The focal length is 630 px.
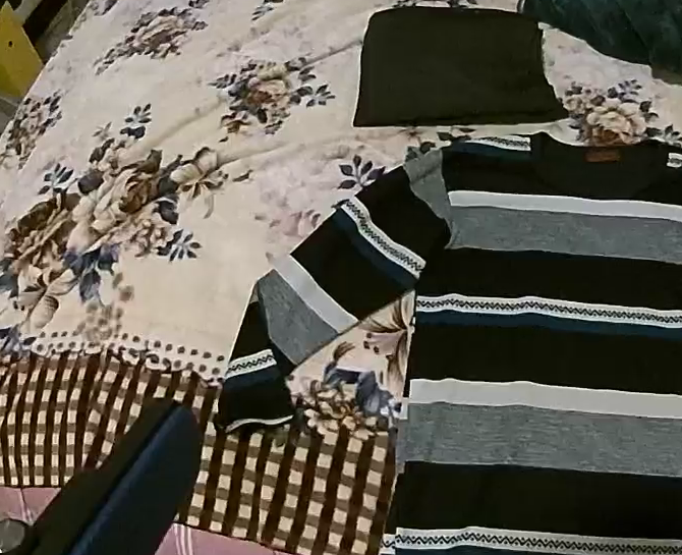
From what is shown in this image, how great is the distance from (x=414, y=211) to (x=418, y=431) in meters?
0.293

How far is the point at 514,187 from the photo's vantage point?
798mm

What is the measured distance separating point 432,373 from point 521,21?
23.62 inches

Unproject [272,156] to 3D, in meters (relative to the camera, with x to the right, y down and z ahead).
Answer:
(-0.103, -0.174, 0.892)

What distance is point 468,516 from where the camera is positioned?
602 millimetres

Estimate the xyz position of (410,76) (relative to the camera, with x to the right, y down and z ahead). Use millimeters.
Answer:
(100, -300, 892)

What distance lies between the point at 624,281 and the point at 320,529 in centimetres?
46.0

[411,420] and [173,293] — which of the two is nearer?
[411,420]

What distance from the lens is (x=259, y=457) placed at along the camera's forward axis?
674 mm

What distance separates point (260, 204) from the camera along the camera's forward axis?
2.808 feet

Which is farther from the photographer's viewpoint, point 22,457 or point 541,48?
point 541,48

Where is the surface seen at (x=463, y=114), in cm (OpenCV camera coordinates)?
(17.2, -23.3, 85.1)

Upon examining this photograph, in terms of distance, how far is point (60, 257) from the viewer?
2.858 feet

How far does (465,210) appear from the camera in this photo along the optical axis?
792 millimetres

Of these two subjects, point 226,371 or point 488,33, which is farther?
point 488,33

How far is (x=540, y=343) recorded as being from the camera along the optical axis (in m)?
0.682

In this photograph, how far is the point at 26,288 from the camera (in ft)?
2.807

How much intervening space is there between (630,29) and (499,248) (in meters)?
0.429

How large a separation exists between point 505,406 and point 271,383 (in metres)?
0.266

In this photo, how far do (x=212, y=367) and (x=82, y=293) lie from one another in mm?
243

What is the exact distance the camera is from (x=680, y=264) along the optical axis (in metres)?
0.694
